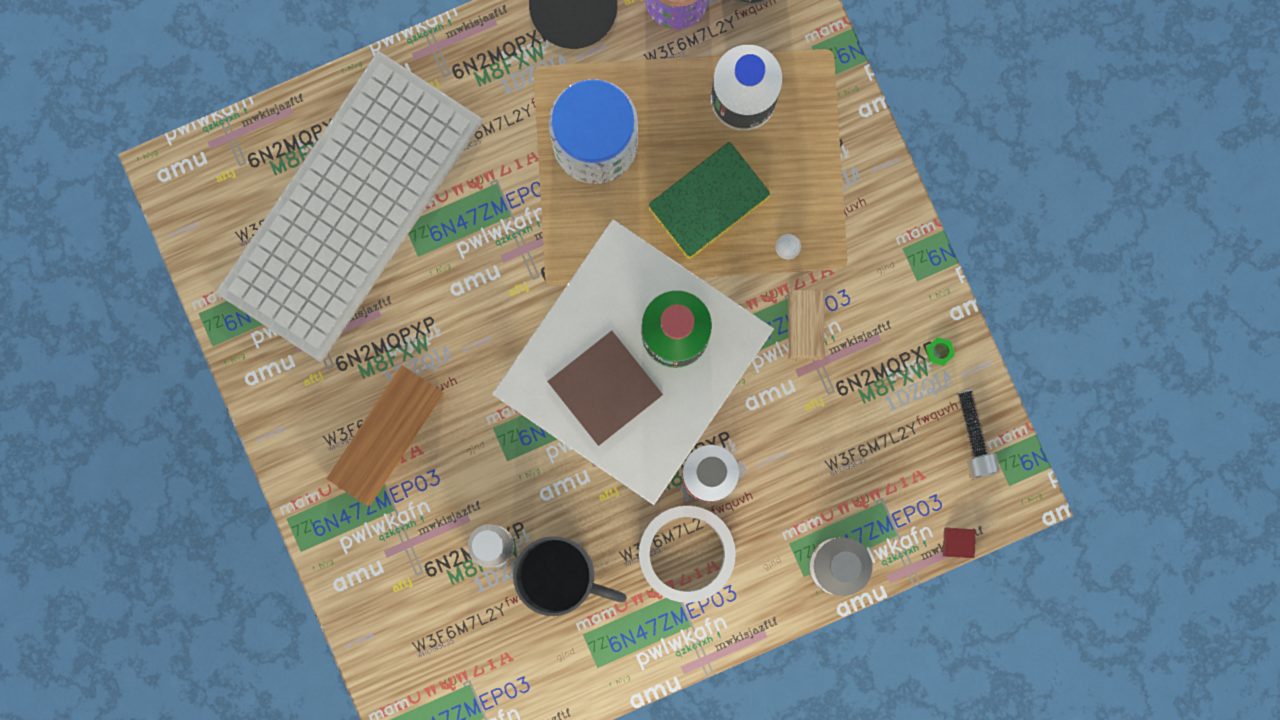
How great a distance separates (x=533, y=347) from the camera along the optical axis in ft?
8.275

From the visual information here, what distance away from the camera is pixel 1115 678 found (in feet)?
10.811

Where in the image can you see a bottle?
(710, 473)

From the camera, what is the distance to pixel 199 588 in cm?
330.4

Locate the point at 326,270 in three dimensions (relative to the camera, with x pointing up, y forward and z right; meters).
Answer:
(0.092, 2.715, -0.322)

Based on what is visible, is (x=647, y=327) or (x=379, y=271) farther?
(x=379, y=271)

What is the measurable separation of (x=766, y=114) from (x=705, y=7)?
0.442ft

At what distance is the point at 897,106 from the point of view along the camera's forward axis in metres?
3.348

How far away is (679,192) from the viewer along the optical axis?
2703 millimetres

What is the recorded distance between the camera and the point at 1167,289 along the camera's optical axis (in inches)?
131.13

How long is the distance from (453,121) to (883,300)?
0.480m

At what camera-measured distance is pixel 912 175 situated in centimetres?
273.5

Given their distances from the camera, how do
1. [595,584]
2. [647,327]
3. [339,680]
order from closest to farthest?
[647,327], [595,584], [339,680]

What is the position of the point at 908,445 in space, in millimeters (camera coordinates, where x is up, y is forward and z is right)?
(-88, 2715, 276)

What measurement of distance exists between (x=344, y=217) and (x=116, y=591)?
81.2cm

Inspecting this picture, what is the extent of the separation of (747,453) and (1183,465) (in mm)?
829

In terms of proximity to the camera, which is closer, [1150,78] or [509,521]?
[509,521]

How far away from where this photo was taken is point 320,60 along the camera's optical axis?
132.00 inches
